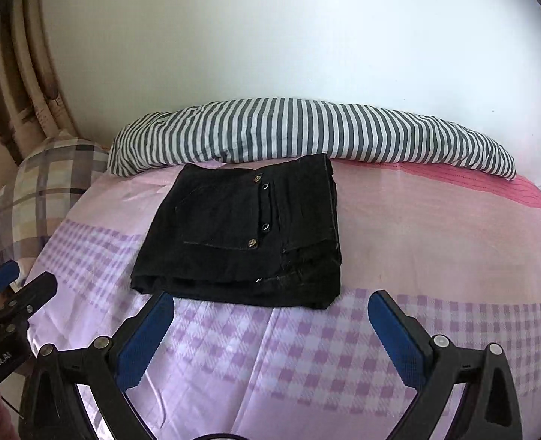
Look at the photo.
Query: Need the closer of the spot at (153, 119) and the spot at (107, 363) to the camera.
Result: spot at (107, 363)
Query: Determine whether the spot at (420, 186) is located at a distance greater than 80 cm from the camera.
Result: no
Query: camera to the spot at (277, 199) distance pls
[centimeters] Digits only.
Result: 30.5
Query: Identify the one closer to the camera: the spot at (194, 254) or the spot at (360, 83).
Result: spot at (194, 254)
